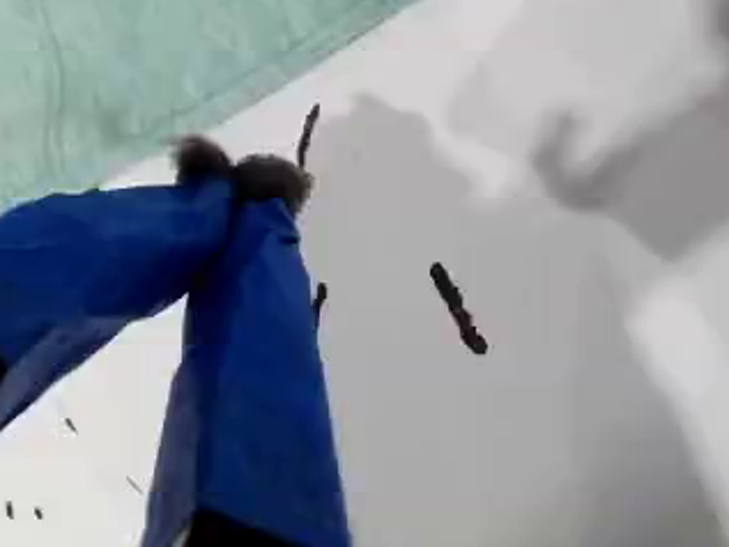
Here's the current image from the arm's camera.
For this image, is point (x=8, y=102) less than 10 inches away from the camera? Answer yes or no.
Yes.

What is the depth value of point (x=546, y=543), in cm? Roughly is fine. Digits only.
17

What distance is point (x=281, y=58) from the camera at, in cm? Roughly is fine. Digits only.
18

